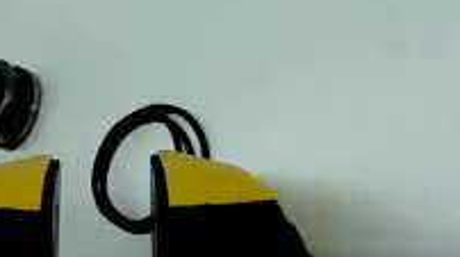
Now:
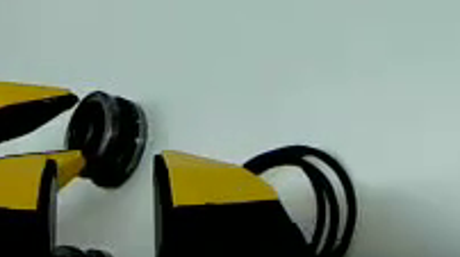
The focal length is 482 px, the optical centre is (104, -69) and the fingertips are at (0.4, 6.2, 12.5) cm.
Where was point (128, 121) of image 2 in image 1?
[25, 88]
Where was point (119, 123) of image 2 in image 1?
[16, 89]
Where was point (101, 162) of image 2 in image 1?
out of view
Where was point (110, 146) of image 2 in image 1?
[7, 110]
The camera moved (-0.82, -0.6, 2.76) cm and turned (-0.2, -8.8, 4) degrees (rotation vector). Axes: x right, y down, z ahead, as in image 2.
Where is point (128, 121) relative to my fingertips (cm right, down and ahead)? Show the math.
Same point in image 1: (25, 88)
Lens distortion: too large to triangulate
Depth by eye ≈ 18.9 cm
Right of the camera ≈ 1.0 cm
Down from the camera ≈ 7.9 cm
From the fingertips = (right, down, depth) - fingertips = (1.0, 7.9, 18.9) - (0.4, 6.2, 12.5) = (0.6, 1.7, 6.4) cm
Is that point where the fingertips would close? no
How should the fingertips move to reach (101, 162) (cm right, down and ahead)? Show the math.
Same point in image 1: out of view, so can't triangulate
Depth by eye ≈ 18.4 cm
Right of the camera ≈ -0.1 cm
Down from the camera ≈ 9.6 cm
From the fingertips = (right, down, depth) - fingertips = (-0.1, 9.6, 18.4) - (0.4, 6.2, 12.5) = (-0.5, 3.4, 5.9) cm
Is that point where the fingertips would close? no
